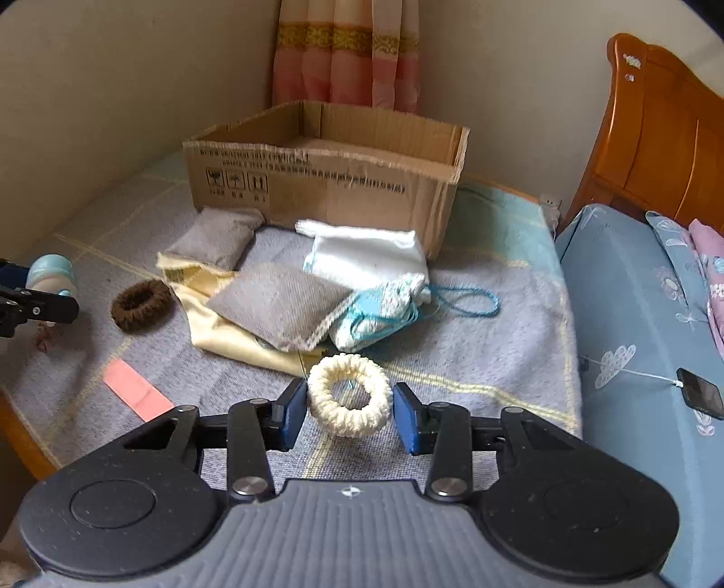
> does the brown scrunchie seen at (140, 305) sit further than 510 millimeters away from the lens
Nope.
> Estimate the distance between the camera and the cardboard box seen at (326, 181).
254 millimeters.
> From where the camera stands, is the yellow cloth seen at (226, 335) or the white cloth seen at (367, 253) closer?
The yellow cloth.
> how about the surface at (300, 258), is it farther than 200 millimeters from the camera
Yep.
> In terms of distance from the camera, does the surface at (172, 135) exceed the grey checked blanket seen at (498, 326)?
Yep.
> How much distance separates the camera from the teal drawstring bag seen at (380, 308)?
202 millimeters.
